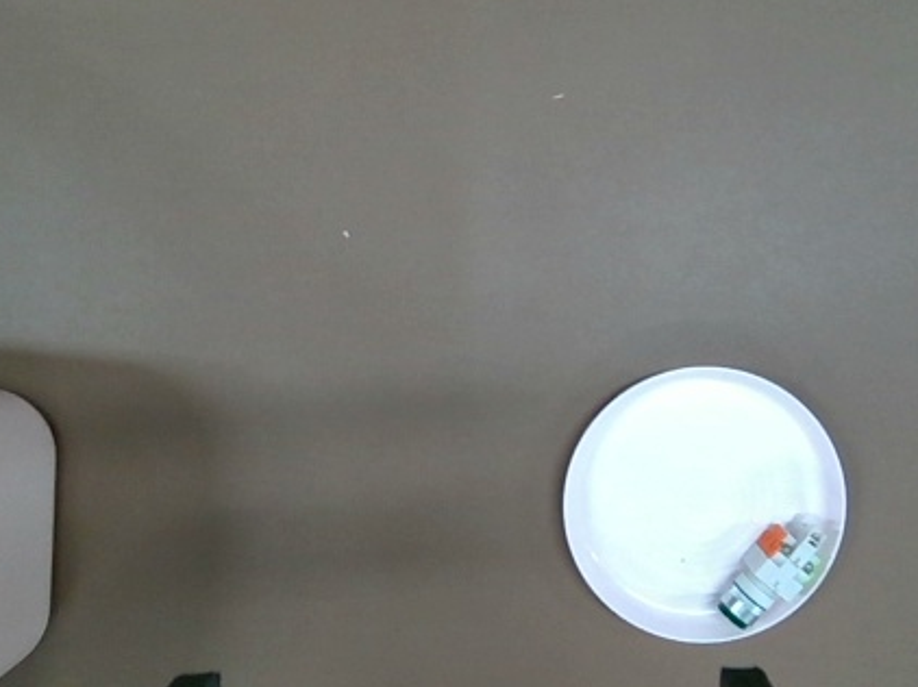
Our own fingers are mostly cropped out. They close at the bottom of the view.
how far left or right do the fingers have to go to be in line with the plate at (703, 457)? About 13 cm to the right.
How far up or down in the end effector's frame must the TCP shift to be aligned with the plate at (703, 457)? You'd move 4 cm down.
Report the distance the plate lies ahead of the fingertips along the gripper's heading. 39 cm more.
